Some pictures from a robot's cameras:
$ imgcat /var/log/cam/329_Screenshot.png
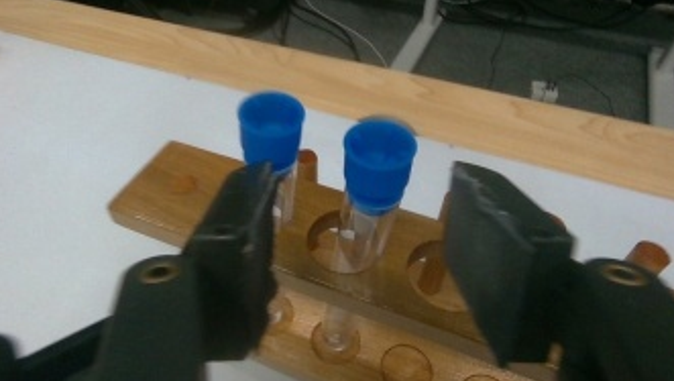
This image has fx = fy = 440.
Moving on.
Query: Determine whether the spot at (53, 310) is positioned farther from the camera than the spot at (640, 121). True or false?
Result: False
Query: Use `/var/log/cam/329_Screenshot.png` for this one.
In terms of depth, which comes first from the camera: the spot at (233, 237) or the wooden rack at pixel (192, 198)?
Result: The spot at (233, 237)
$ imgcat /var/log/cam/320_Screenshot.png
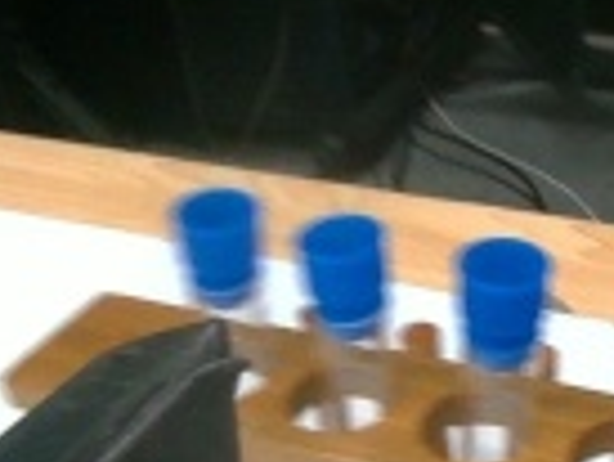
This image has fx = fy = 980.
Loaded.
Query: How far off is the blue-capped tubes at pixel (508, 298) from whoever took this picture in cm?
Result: ~15.7cm
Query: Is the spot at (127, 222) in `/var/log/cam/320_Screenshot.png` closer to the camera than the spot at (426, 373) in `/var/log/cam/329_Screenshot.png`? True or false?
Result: False
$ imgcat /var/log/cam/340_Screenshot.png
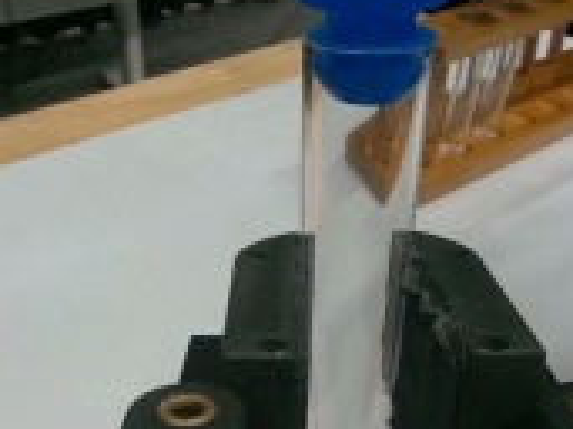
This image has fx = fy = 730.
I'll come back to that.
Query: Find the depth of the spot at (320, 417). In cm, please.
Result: ~8.7cm
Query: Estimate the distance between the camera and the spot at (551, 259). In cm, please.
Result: ~34.5cm
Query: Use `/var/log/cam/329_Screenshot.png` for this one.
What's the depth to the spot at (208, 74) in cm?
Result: ~37.0cm
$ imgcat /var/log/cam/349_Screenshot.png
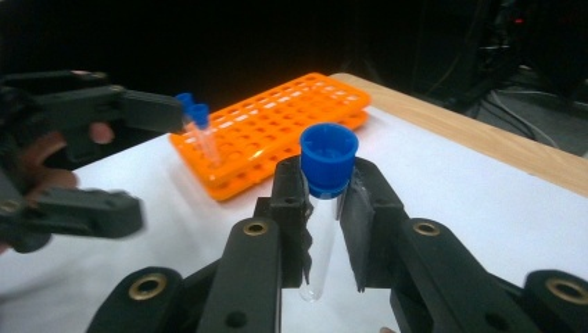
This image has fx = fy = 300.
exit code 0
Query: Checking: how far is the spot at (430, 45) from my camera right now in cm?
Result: ~132.6cm
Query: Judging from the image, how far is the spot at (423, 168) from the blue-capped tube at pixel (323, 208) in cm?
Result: ~29.0cm
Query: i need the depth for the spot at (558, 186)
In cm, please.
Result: ~30.3cm
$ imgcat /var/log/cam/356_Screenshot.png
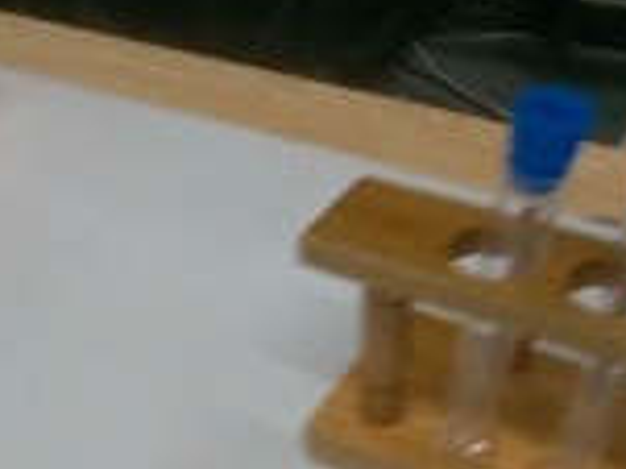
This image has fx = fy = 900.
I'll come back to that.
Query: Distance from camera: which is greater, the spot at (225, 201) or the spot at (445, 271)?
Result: The spot at (225, 201)
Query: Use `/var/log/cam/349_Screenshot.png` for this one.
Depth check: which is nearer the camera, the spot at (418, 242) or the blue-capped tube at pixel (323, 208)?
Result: The spot at (418, 242)
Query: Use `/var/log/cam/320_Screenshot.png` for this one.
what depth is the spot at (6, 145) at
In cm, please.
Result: ~60.0cm
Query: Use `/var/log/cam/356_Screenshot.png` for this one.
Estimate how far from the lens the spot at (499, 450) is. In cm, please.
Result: ~26.0cm
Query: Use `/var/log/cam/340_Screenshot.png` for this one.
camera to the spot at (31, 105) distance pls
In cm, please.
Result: ~188.7cm
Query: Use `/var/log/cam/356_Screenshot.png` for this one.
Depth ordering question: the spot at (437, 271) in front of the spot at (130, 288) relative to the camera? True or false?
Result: True
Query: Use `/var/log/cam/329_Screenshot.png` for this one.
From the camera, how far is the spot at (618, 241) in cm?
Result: ~23.9cm
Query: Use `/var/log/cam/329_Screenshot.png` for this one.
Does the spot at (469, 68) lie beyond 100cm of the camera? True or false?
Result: True
